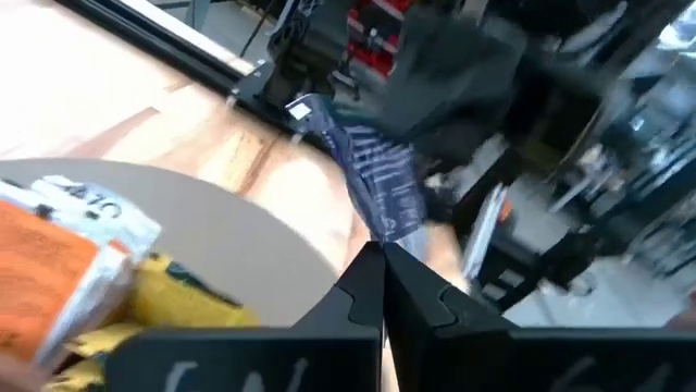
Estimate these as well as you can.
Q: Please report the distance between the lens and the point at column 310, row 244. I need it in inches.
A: about 15.0in
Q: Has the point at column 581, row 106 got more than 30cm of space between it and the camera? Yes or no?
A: no
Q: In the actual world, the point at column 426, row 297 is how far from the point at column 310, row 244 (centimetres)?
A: about 31.9cm
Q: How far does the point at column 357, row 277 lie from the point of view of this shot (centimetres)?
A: about 8.0cm
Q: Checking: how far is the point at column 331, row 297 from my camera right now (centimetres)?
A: about 7.0cm
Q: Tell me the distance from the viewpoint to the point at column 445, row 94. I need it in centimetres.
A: about 16.0cm
